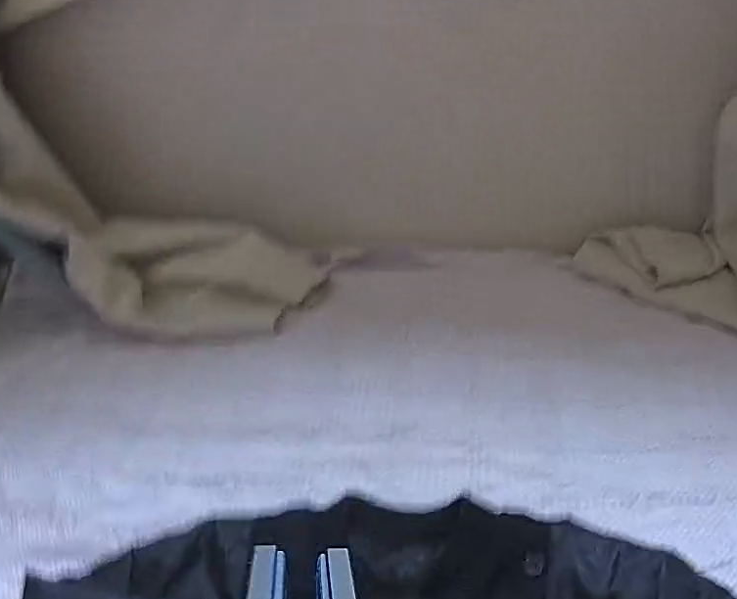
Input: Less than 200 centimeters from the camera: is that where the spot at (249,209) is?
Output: Yep.
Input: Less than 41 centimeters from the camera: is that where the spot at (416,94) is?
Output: Nope.
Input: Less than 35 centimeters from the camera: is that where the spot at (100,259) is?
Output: Nope.
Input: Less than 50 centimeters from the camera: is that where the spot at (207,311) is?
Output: Nope.
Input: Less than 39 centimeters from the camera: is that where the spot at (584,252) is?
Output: Nope.
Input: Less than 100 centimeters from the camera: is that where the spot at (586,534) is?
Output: Yep.
